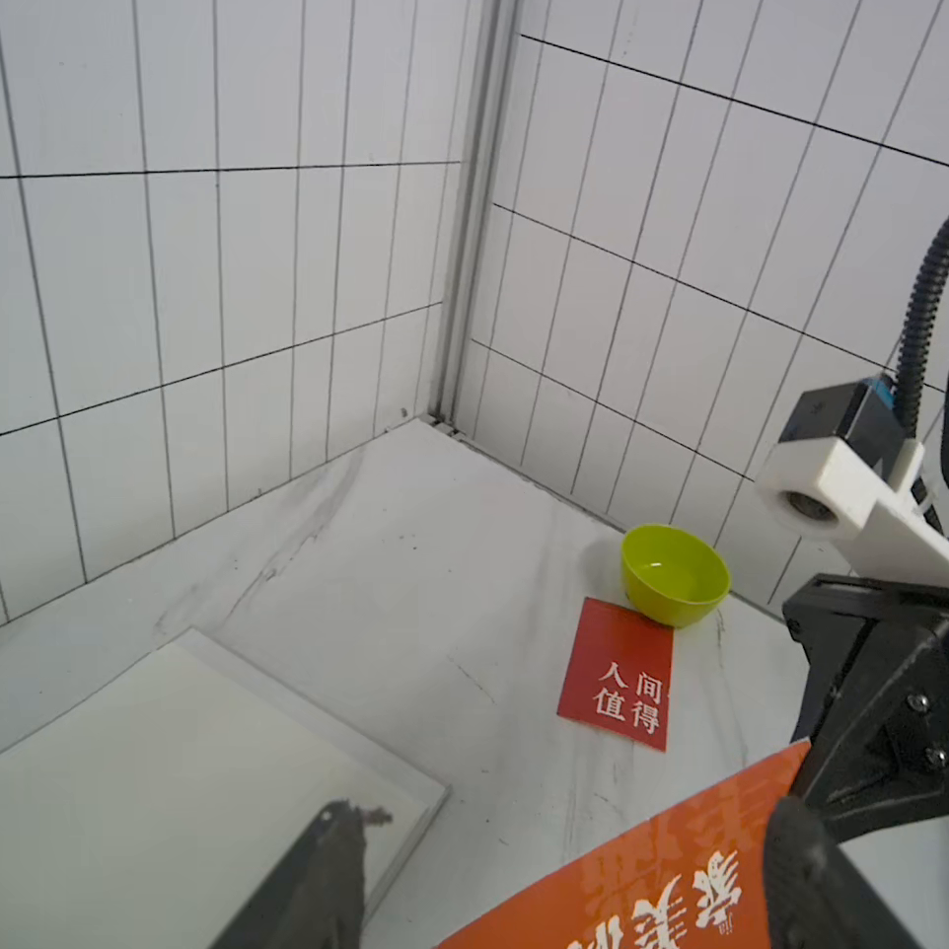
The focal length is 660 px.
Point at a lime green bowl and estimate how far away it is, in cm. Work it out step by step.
Position in the image: (674, 565)
Opposite edges: (623, 539), (714, 608)
Span in pixels = √((714 - 623)² + (608 - 539)²) = 114 px
Physical span ≈ 11.2 cm
Depth = focal length × physical span / span in pixels = 660 × 11.2 / 114 = 64.8 cm
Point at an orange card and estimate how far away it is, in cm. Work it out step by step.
Position in the image: (615, 693)
Opposite edges: (570, 660), (669, 685)
Span in pixels = √((669 - 570)² + (685 - 660)²) = 102 px
Physical span ≈ 9.1 cm
Depth = focal length × physical span / span in pixels = 660 × 9.1 / 102 = 58.9 cm
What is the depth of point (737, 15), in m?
0.607
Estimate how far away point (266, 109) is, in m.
0.535
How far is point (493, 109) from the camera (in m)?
0.744
